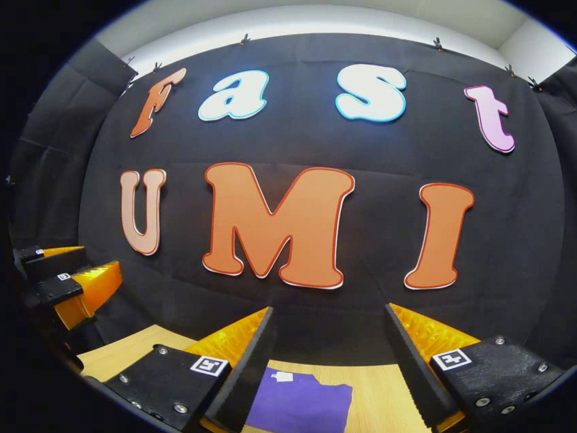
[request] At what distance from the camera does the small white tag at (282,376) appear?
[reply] About 0.521 m
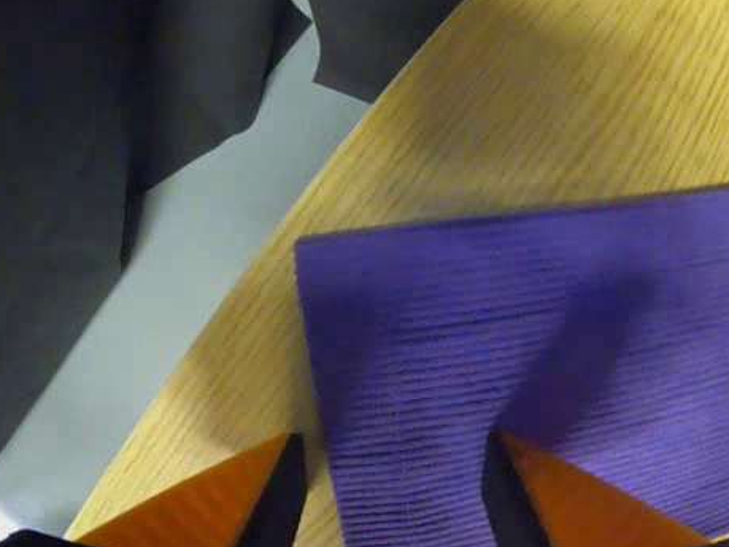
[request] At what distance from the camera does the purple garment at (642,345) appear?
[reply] About 0.120 m
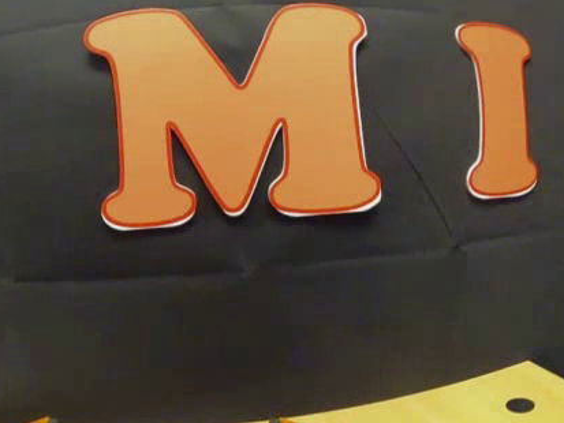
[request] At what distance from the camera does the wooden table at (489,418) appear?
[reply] About 0.592 m
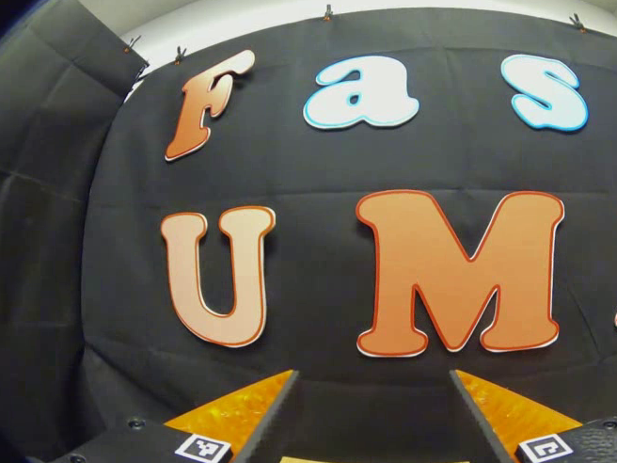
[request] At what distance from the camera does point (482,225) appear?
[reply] About 0.429 m
